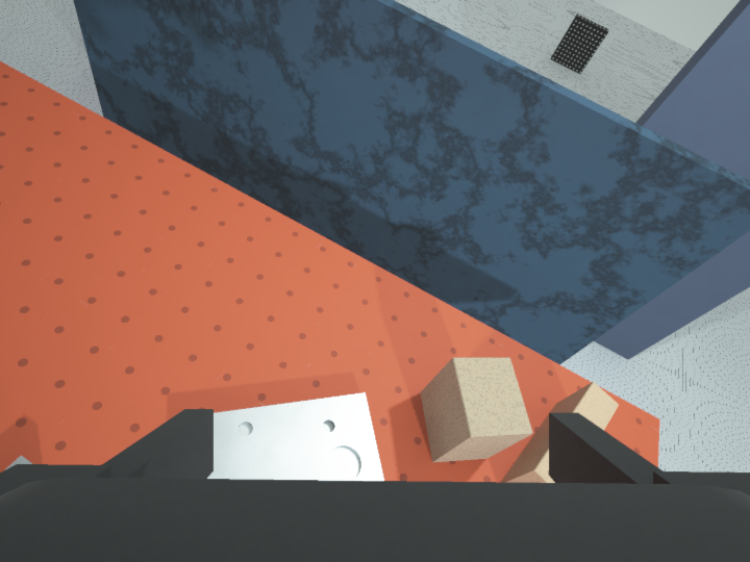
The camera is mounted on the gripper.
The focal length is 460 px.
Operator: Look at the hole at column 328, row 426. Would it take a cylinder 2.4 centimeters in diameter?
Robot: No
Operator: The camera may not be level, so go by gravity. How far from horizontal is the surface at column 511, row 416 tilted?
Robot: 0°
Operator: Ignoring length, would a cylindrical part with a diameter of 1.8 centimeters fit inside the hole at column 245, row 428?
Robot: No
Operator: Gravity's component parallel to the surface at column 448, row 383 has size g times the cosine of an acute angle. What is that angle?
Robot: 0°
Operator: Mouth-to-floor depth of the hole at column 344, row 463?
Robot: 0.5 centimeters
